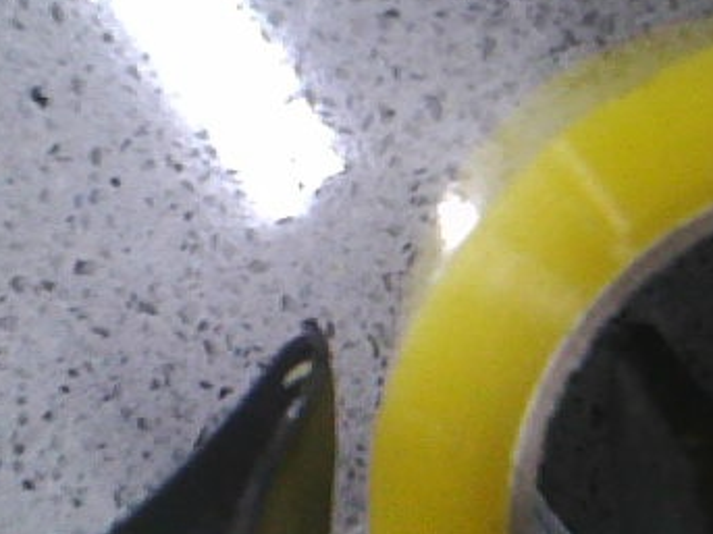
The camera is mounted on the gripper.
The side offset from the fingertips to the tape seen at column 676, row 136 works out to 2.1cm right.
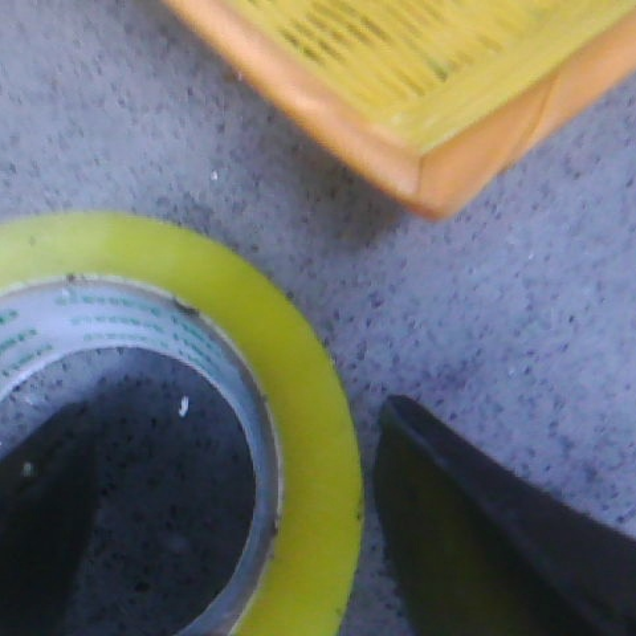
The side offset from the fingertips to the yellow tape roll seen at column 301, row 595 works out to 1.2cm right.
